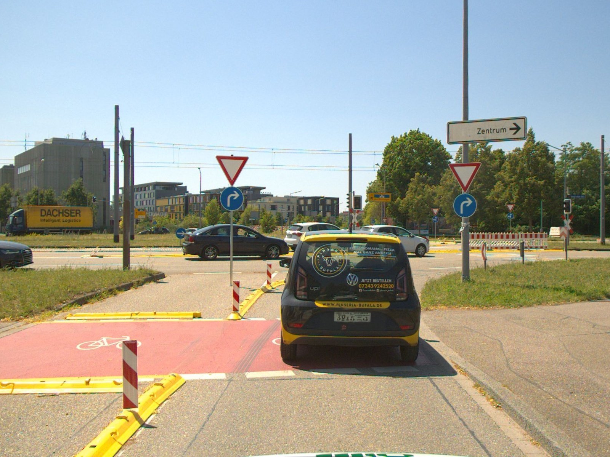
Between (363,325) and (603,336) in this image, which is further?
(603,336)

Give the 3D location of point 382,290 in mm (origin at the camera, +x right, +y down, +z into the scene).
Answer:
(808, 622, 6416)

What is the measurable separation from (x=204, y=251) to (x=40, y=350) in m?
18.4

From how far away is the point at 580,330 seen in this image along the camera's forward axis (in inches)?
349

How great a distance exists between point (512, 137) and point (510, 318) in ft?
21.1

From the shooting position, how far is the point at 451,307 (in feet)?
38.9

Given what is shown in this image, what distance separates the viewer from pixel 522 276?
55.2ft

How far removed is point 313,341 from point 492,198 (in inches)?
2686

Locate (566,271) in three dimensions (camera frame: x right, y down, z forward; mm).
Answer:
(8188, 1279, 18952)

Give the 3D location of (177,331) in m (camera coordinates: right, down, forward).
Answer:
(-1.86, 1.43, 9.08)

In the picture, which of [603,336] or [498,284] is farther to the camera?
[498,284]

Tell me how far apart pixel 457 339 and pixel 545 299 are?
215 inches

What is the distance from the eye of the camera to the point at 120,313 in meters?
10.5

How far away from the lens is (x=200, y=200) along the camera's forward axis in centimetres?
1603

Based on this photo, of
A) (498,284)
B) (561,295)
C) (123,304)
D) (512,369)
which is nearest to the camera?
(512,369)

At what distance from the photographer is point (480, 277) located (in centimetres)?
1669

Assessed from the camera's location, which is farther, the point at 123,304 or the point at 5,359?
the point at 123,304

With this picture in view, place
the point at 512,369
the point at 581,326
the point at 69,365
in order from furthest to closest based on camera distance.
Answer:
1. the point at 581,326
2. the point at 69,365
3. the point at 512,369

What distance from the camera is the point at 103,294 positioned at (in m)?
12.9

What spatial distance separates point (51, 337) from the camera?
8428mm

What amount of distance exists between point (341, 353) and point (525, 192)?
66649 millimetres

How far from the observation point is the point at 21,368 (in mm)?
6549

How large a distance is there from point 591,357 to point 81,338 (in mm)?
6380
